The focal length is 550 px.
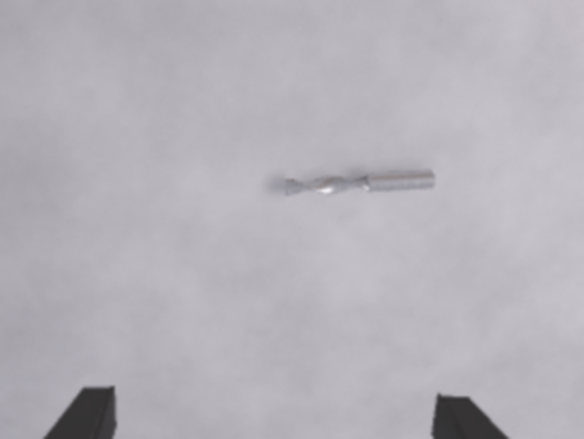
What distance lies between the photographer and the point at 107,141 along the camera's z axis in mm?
285

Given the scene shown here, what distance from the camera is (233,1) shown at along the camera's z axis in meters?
0.260

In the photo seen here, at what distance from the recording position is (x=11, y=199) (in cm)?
29.3

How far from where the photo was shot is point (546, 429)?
0.392 meters

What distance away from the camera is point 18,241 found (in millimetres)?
305

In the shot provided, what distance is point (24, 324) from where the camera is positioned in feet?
1.075

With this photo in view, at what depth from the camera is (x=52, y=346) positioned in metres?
0.336

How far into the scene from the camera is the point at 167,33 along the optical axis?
264 mm
